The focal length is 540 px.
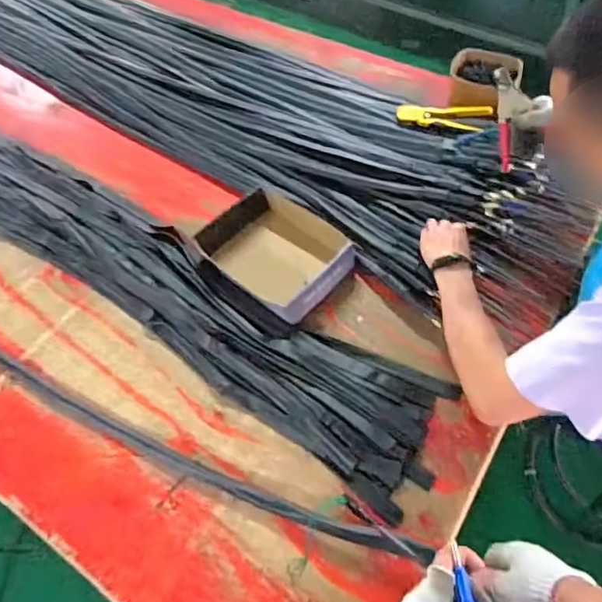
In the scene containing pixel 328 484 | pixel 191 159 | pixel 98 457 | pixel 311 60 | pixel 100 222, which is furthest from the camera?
pixel 311 60

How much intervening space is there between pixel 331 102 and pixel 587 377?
908mm

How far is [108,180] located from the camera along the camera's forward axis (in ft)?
4.137

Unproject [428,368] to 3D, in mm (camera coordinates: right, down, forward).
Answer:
(217, 112, 903)

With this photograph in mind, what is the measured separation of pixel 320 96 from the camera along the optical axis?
1.275m

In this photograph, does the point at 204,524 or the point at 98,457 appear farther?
the point at 98,457

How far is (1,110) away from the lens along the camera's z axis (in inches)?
58.16

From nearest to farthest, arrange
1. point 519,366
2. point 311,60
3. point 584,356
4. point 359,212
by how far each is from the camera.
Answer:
point 584,356 → point 519,366 → point 359,212 → point 311,60

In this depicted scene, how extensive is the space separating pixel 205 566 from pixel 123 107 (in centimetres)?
111.4

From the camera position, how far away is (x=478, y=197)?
37.54 inches

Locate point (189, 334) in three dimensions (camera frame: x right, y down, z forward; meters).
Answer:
(-0.186, 0.054, 0.992)

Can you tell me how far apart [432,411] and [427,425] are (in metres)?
0.026

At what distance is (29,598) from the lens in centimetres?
157.3

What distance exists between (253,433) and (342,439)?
14.3 cm

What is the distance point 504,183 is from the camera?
1001 millimetres

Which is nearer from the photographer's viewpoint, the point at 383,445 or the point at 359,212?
the point at 383,445

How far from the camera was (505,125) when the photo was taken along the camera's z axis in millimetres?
864

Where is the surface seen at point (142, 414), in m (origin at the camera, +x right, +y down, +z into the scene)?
(-0.245, 0.176, 0.944)

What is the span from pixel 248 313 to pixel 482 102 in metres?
0.655

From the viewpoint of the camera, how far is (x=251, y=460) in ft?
2.871

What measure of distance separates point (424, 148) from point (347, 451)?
24.04 inches

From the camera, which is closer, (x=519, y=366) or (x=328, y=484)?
(x=519, y=366)

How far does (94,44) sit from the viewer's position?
4.935 ft
